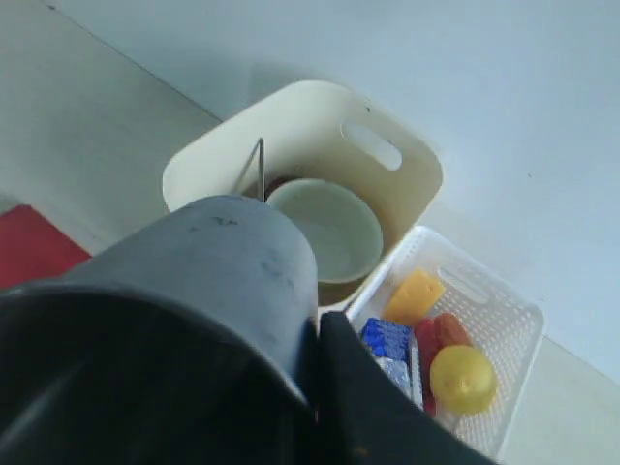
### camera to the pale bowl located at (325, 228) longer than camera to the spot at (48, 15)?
No.

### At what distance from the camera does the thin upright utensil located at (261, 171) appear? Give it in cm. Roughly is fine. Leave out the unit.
51

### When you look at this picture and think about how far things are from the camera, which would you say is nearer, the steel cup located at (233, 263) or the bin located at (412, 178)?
steel cup

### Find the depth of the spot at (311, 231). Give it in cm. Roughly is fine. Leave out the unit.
53

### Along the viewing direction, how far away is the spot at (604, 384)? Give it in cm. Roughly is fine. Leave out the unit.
52

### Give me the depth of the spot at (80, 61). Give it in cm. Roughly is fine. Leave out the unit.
63

